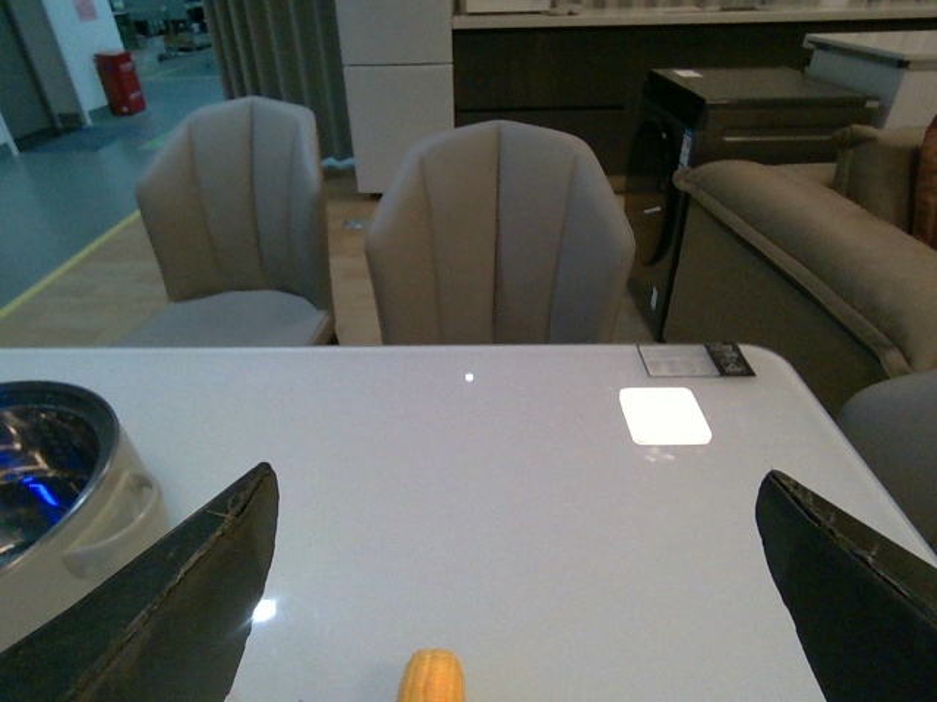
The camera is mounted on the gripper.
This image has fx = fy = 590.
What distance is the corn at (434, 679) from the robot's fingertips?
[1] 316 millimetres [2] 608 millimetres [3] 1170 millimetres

1

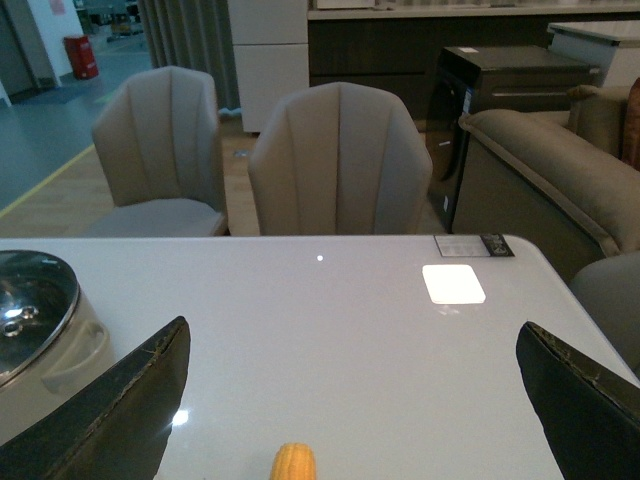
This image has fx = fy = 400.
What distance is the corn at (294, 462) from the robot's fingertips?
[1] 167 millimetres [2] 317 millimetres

2

